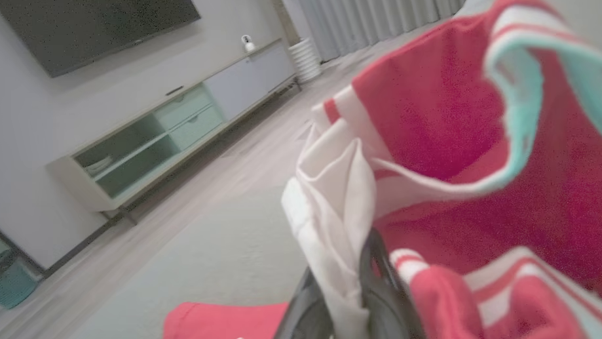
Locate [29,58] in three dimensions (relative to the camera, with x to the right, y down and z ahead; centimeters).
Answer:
(-148.9, -60.6, 203.2)

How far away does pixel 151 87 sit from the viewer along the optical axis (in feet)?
8.312

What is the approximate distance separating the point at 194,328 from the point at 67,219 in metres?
2.222

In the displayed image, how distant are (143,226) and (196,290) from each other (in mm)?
1793

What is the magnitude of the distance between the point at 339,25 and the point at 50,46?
2.699 meters

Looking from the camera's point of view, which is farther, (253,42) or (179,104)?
(253,42)

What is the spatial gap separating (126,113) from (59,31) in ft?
1.791

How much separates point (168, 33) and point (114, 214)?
55.12 inches

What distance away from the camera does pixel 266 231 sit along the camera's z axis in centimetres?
37.5

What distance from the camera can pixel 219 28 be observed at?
10.038ft

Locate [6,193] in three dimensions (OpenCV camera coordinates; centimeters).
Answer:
(-153.8, 13.3, 185.6)

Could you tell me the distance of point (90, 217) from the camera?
212.7 cm

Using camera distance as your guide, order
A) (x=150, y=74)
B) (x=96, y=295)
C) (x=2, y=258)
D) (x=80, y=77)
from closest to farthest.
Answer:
(x=96, y=295), (x=2, y=258), (x=80, y=77), (x=150, y=74)

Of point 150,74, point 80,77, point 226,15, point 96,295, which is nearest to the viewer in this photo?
point 96,295

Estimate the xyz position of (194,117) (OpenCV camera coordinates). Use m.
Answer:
(-0.721, -0.344, 2.405)

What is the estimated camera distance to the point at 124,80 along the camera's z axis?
7.876 feet

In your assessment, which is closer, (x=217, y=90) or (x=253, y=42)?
(x=217, y=90)

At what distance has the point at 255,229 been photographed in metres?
0.394

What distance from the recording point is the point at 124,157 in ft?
7.048

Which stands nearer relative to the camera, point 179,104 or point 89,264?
point 89,264

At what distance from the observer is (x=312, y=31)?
158.02 inches

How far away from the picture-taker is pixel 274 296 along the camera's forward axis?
25.9cm

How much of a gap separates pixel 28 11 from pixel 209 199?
142.3 centimetres
